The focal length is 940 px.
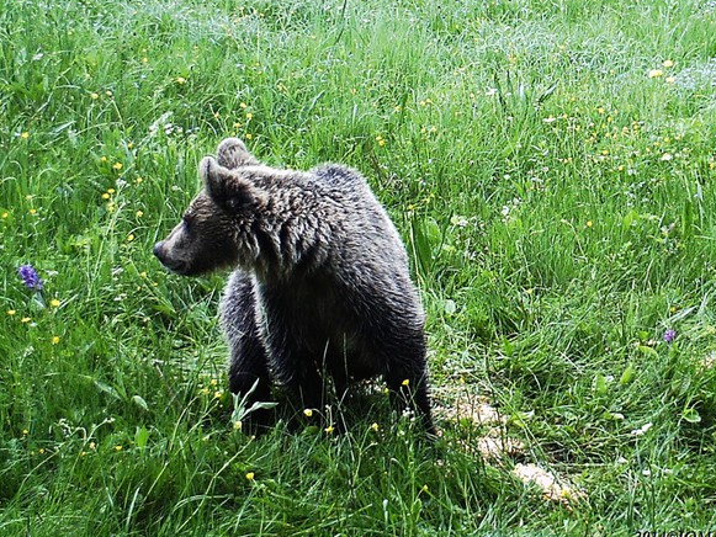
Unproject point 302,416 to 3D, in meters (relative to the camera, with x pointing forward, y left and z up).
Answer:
(3.89, 0.23, -0.61)

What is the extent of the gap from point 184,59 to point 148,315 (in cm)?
223

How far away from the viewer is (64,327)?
3.76m

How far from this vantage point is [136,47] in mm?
6075

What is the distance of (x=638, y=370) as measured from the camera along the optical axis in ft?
13.1

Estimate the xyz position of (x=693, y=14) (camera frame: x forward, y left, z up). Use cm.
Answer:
(760, -269, 204)

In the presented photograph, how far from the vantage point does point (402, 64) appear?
6.39 m

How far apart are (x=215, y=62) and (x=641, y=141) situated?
8.81ft

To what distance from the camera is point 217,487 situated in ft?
10.5

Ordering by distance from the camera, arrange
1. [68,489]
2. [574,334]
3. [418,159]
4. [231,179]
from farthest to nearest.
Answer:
[418,159]
[574,334]
[231,179]
[68,489]

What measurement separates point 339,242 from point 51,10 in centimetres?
350

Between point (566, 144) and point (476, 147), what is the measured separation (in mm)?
533

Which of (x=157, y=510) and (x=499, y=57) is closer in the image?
(x=157, y=510)

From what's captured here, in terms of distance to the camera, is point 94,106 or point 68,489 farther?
point 94,106

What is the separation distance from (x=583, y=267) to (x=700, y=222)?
736 millimetres

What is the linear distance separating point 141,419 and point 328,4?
176 inches

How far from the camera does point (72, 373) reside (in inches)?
137

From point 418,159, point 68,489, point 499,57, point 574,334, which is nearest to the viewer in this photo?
point 68,489

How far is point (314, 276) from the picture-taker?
12.0 ft

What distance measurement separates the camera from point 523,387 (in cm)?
406

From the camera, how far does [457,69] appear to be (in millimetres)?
6354

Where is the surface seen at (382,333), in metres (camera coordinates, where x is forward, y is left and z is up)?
(3.65, -0.10, -0.25)

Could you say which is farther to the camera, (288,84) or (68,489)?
(288,84)
